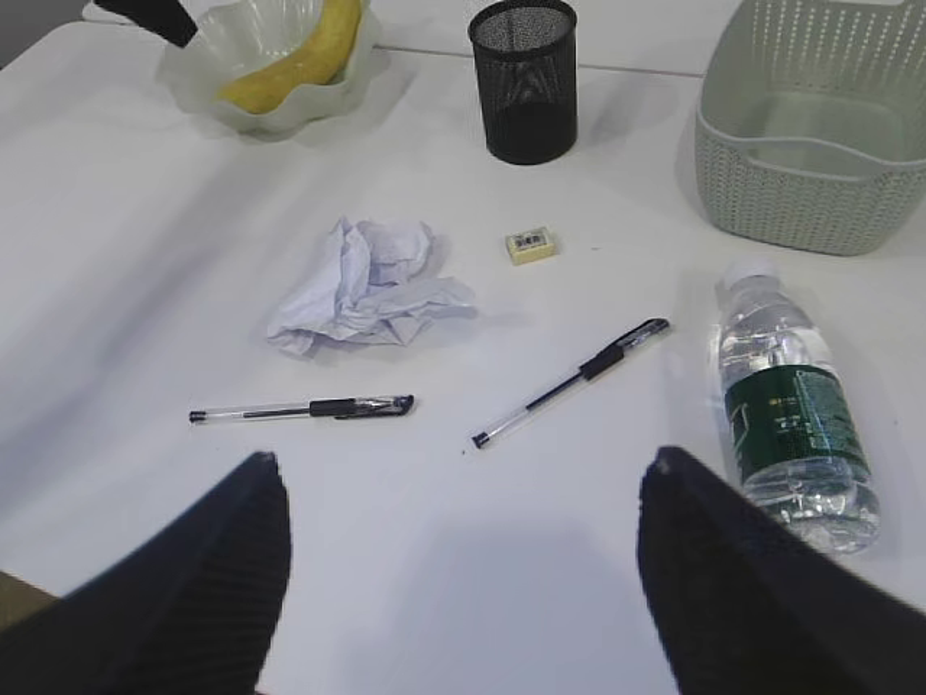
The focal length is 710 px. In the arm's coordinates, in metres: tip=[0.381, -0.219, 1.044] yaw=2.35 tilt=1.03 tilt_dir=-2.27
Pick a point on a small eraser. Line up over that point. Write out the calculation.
Small eraser: pixel (531, 243)
Where the gripper would land: (538, 688)
Error right in the picture ≈ 0.017 m
Error up in the picture ≈ 0.295 m
Picture right, in the arm's axes = (cos(yaw), sin(yaw)) = (cos(2.35), sin(2.35)) = (-0.703, 0.711)
Picture up, in the arm's axes = (-sin(yaw), cos(yaw)) = (-0.711, -0.703)
Move = error right × picture right + error up × picture up = 0.017 × (-0.703, 0.711) + 0.295 × (-0.711, -0.703) = (-0.222, -0.195) m
New position = tip + move = (0.381, -0.219) + (-0.222, -0.195) = (0.159, -0.414) m
Length of the move = √((-0.222)² + (-0.195)²) = 0.295 m
Lined up to begin with (within 0.02 m)? 0.295 ≥ 0.02, so no
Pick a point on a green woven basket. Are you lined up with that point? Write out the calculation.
Green woven basket: pixel (810, 145)
Where the gripper would land: (538, 688)
Error right in the picture ≈ 0.184 m
Error up in the picture ≈ 0.268 m
Picture right, in the arm's axes = (cos(yaw), sin(yaw)) = (cos(2.35), sin(2.35)) = (-0.703, 0.711)
Picture up, in the arm's axes = (-sin(yaw), cos(yaw)) = (-0.711, -0.703)
Move = error right × picture right + error up × picture up = 0.184 × (-0.703, 0.711) + 0.268 × (-0.711, -0.703) = (-0.320, -0.058) m
New position = tip + move = (0.381, -0.219) + (-0.320, -0.058) = (0.061, -0.277) m
Length of the move = √((-0.320)² + (-0.058)²) = 0.325 m
Lined up (within 0.02 m)? 0.325 ≥ 0.02, so no
